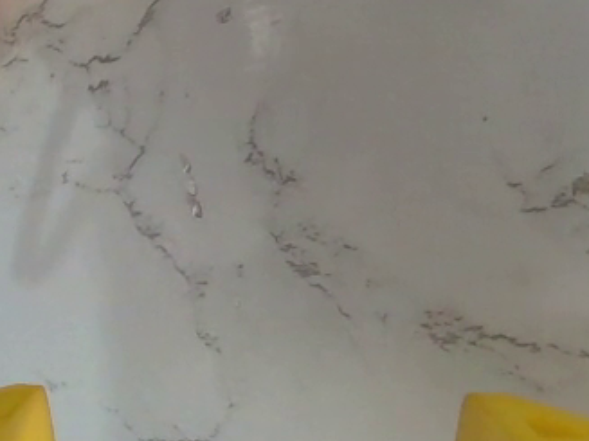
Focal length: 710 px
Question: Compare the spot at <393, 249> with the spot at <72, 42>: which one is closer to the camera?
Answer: The spot at <393, 249>

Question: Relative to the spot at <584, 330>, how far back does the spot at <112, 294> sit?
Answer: About 4.8 cm

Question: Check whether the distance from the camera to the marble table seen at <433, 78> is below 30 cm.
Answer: Yes

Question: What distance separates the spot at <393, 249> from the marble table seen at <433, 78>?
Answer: About 3.3 cm

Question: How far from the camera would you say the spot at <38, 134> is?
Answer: About 18.2 cm

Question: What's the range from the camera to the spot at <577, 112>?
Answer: About 12.2 cm

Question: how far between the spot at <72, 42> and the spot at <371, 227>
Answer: About 9.6 cm

